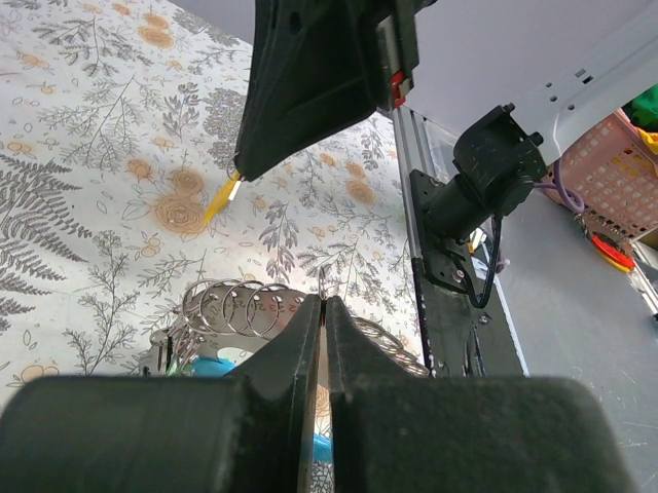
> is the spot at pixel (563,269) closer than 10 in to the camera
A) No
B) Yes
A)
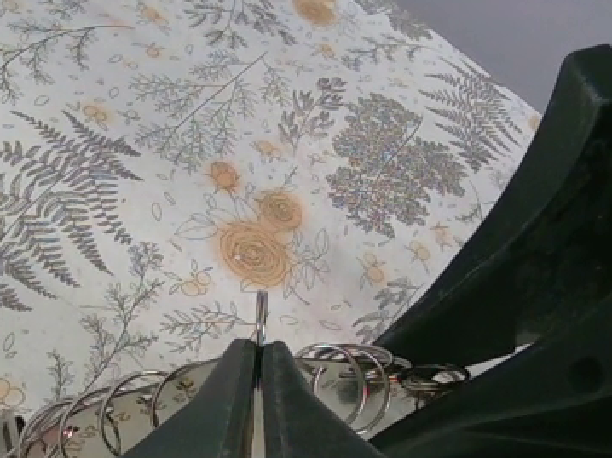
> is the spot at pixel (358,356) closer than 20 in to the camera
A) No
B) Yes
B)
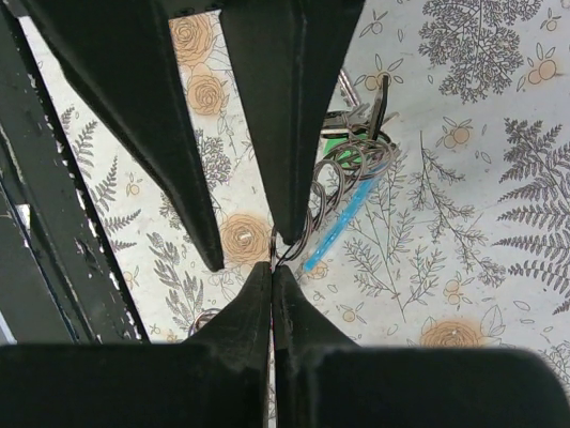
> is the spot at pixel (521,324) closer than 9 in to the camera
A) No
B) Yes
A)
